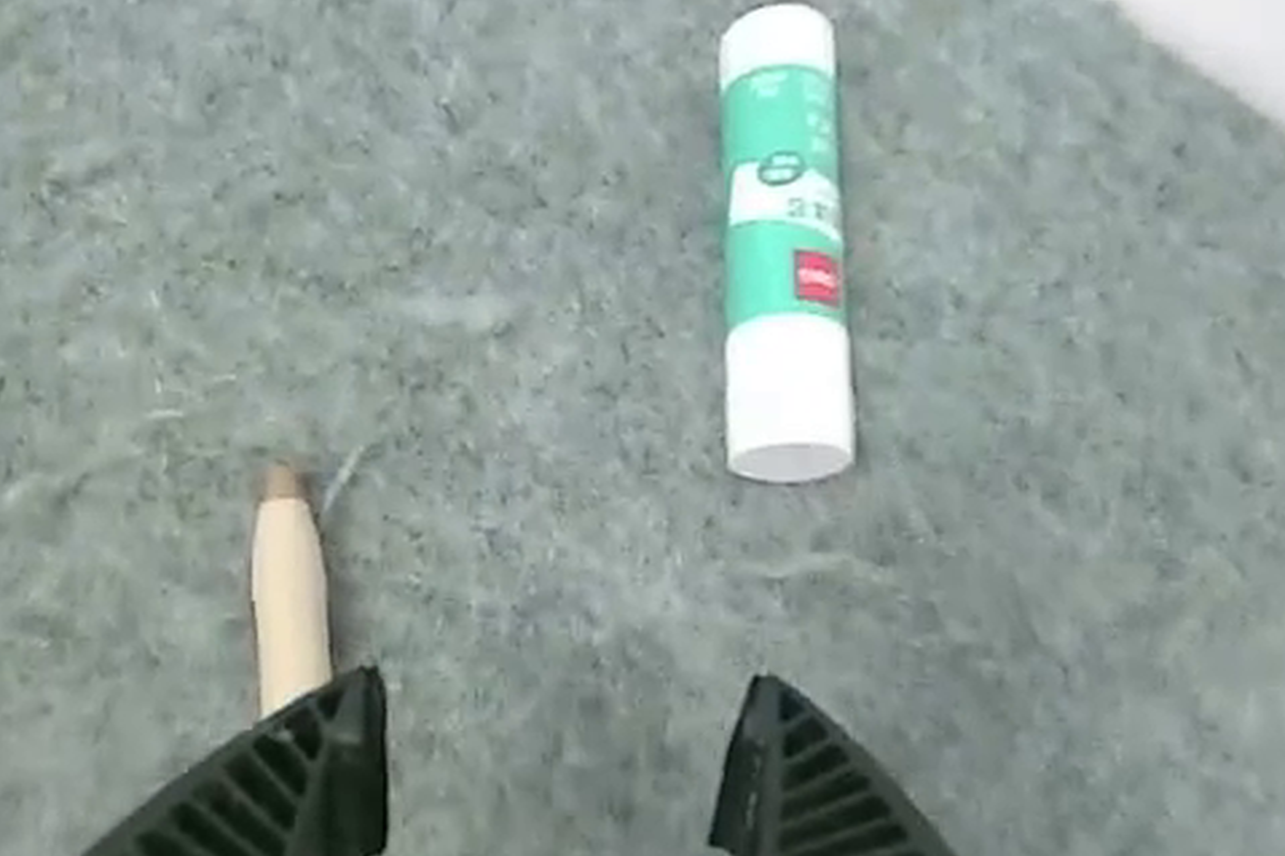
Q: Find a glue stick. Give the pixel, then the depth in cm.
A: (787, 250), 20.2 cm
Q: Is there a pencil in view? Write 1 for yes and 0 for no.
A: 1
